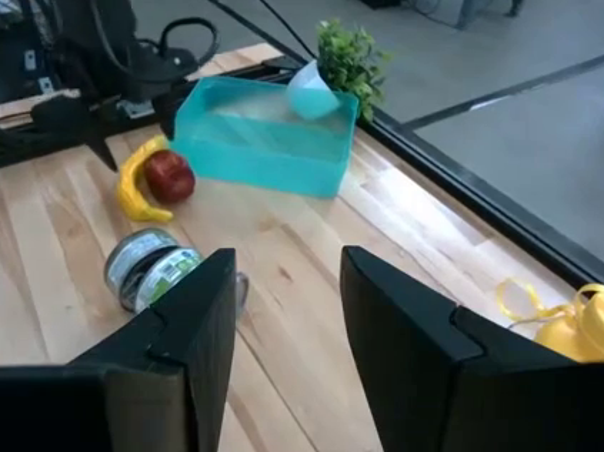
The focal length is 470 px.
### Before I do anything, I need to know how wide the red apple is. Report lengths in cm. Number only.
5.9

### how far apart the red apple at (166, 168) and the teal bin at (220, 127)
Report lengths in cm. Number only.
19.2

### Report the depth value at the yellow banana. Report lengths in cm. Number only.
58.5

